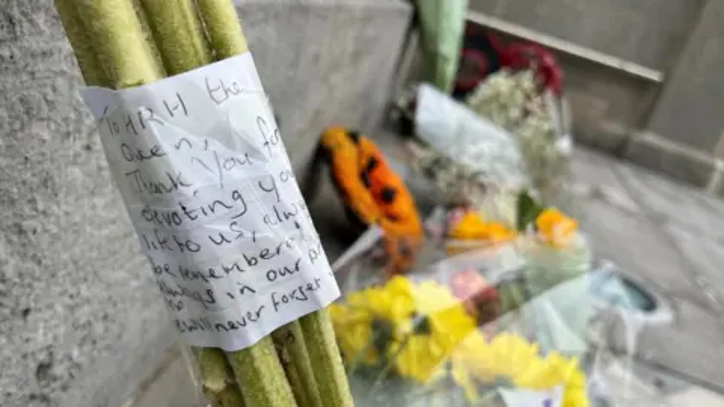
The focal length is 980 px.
Query: How much does the yellow flower seen at x=433, y=332 measure along its longest side? Tell me briefly.
Result: Somewhere around 76 millimeters.
Query: At what distance from the camera does the yellow flower seen at x=433, y=332 appear? Answer in a sentence.
Result: It's about 781 millimeters away.
